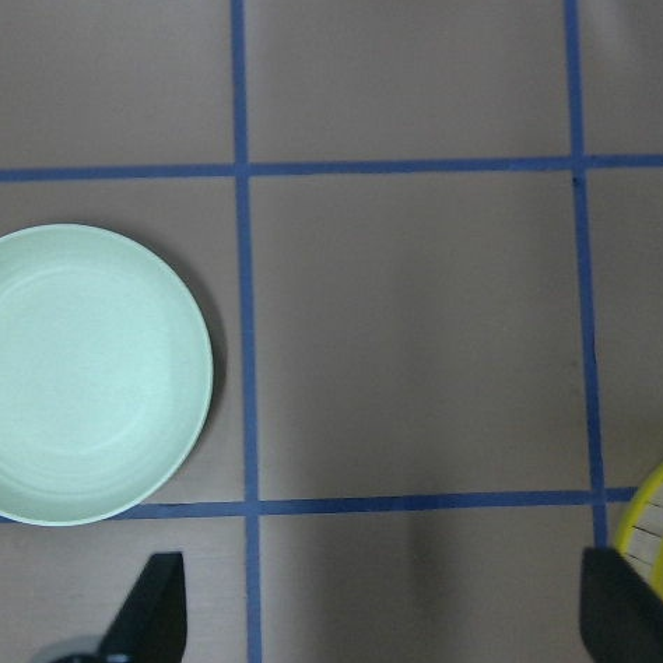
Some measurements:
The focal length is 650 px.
How far left/right must the TCP travel to sit in line with the pale green plate located at (62, 358) in cm? Use signs: + is left.
+20.0
How far up or down in the gripper frame must the TCP shift to be aligned with the pale green plate located at (62, 358) in cm? Count down as positive.
-0.8
